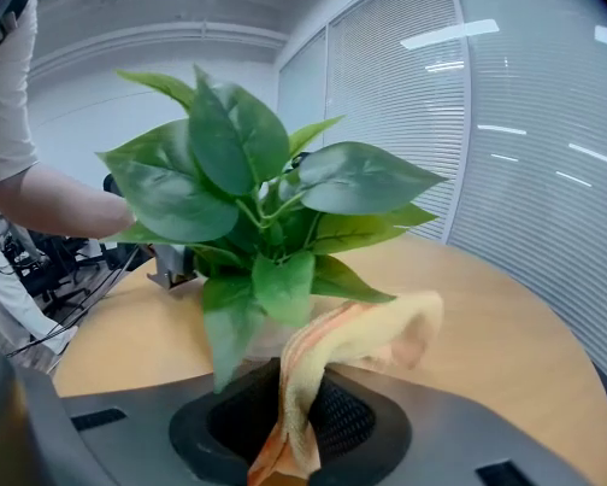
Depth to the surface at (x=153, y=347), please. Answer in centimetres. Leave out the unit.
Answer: 13.9
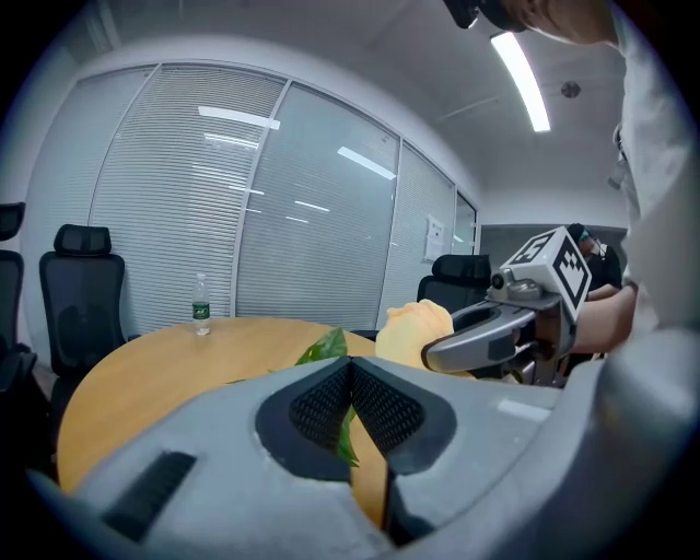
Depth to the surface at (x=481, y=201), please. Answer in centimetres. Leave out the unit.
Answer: 258.5
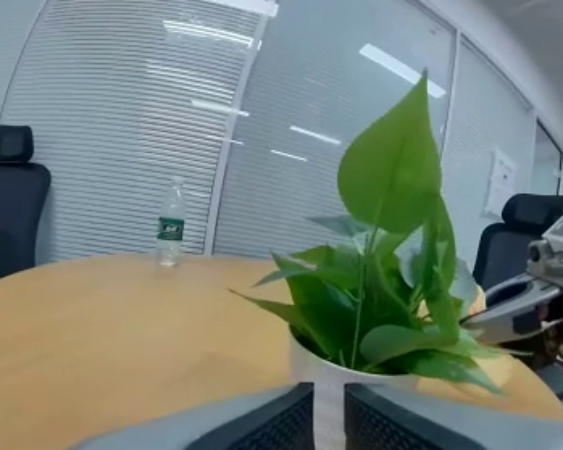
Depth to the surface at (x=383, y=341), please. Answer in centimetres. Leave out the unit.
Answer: 12.1
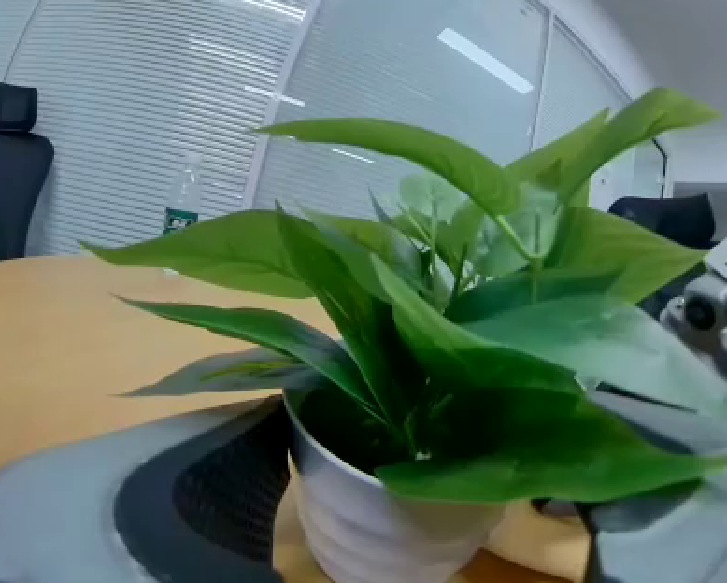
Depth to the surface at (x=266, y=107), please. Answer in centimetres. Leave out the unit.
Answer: 79.7
